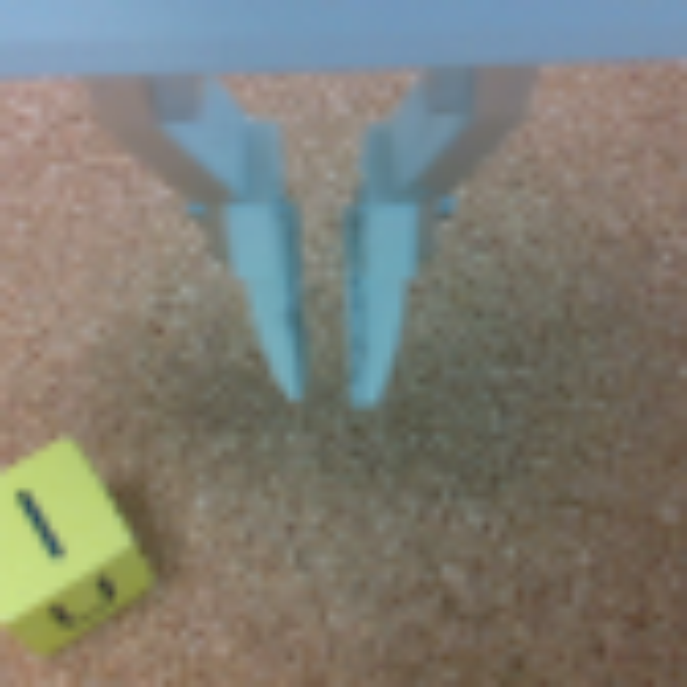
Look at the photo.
Looking through the camera, the surface at (x=388, y=478) is about 23.8cm away.
The estimated depth of the surface at (x=200, y=470) from the camera is 24.0cm.
The distance from the camera to the surface at (x=633, y=404) is 24.8cm.
The surface at (x=208, y=257) sits 27.7cm from the camera.
From the lens, the surface at (x=167, y=511) is about 23.5cm away.
